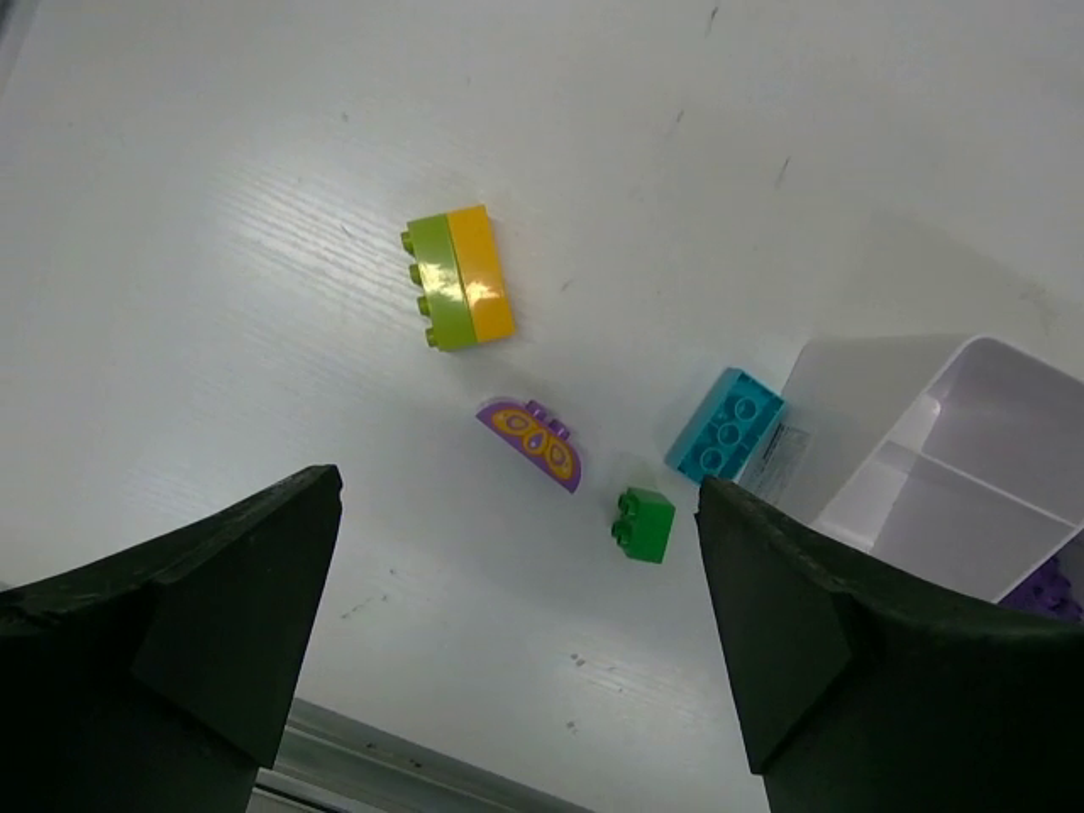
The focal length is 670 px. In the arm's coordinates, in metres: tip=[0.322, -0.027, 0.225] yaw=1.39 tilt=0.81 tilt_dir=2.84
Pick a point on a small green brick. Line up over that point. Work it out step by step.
Small green brick: pixel (641, 529)
Going straight down, the gripper lands at: (486, 415)
Gap right in the image ≈ 0.080 m
Gap up in the image ≈ -0.060 m
Image right, in the arm's axes = (cos(yaw), sin(yaw)) = (cos(1.39), sin(1.39)) = (0.180, 0.984)
Image up, in the arm's axes = (-sin(yaw), cos(yaw)) = (-0.984, 0.180)
Move = gap right × image right + gap up × image up = 0.080 × (0.180, 0.984) + (-0.060) × (-0.984, 0.180) = (0.073, 0.068) m
New position = tip + move = (0.322, -0.027) + (0.073, 0.068) = (0.395, 0.041) m
Distance to move = √(0.073² + 0.068²) = 0.100 m
Lined up before moving (within 0.02 m)? 0.100 ≥ 0.02, so no
